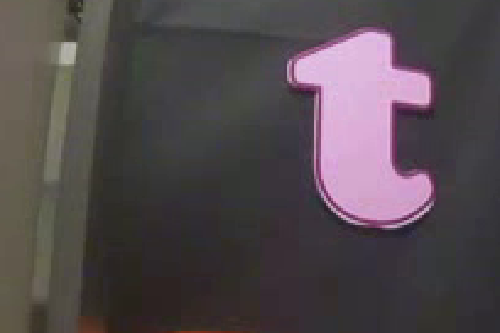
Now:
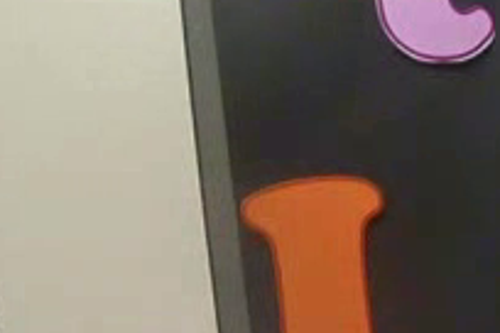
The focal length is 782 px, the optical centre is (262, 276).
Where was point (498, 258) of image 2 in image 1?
out of view
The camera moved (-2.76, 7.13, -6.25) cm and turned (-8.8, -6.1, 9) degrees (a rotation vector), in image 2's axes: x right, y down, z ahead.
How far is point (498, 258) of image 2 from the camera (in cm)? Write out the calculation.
Match in image 1: out of view, so can't triangulate
Depth ≈ 96.7 cm
